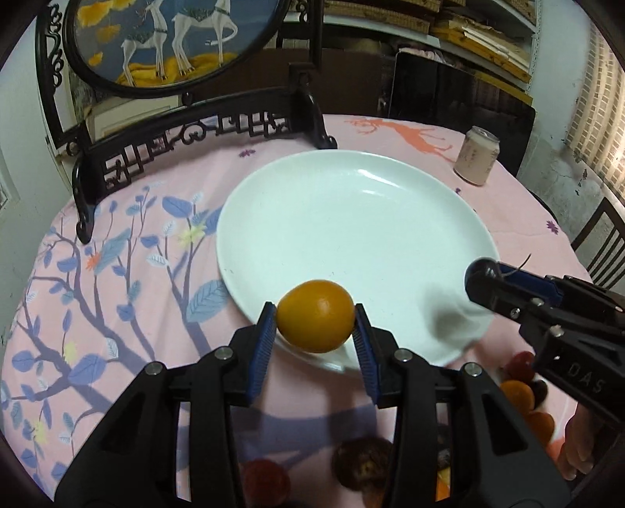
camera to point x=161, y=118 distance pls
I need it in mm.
238 mm

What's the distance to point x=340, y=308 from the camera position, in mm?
104 mm

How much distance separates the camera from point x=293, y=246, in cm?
20.9 cm

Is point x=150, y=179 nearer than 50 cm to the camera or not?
Yes

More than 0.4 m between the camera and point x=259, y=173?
No

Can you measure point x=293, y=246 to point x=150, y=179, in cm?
24.1 cm

